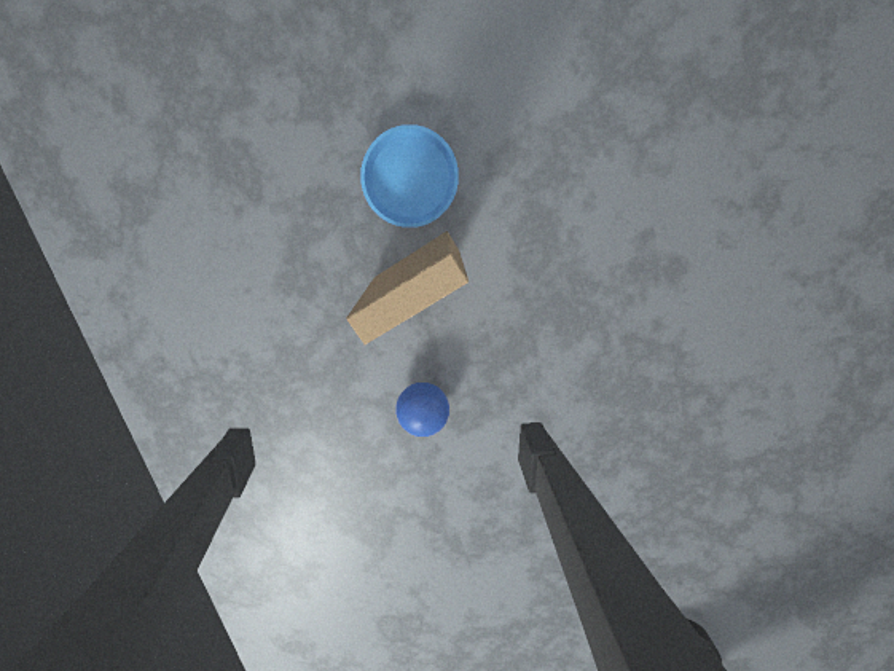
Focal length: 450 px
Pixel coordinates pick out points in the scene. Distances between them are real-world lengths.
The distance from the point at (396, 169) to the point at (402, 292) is 12.9 cm.
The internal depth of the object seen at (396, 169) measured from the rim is 1.2 cm.
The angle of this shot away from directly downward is 19°.
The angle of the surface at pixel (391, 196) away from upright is 89°.
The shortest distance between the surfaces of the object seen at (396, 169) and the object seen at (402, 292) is 1.2 cm.
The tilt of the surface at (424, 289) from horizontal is 0°.
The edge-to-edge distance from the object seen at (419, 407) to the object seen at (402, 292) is 7.0 cm.
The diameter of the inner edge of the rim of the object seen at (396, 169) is 6.3 cm.
